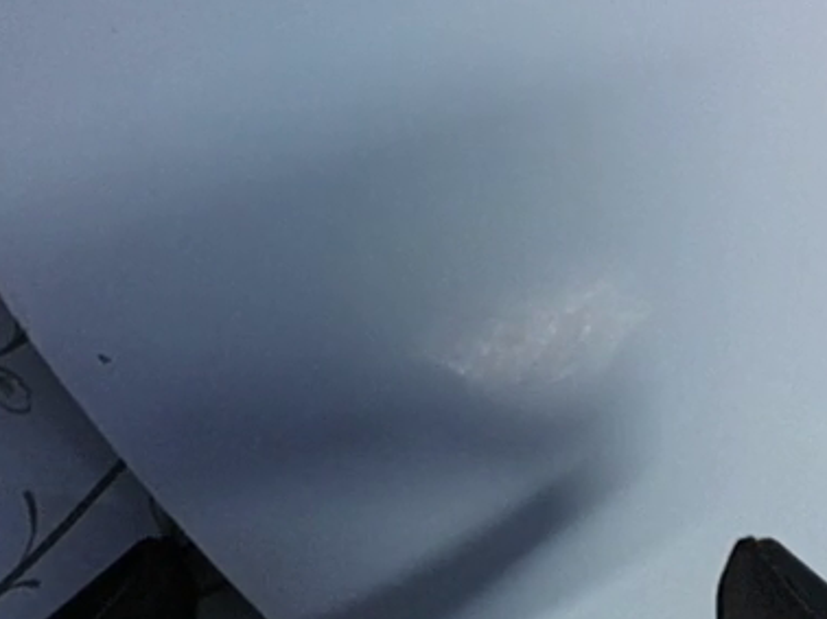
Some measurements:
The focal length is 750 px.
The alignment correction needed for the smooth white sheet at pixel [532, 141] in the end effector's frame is 0.4 inches right and 2.0 inches up.
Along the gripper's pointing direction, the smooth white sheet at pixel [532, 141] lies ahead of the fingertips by 1.5 inches.
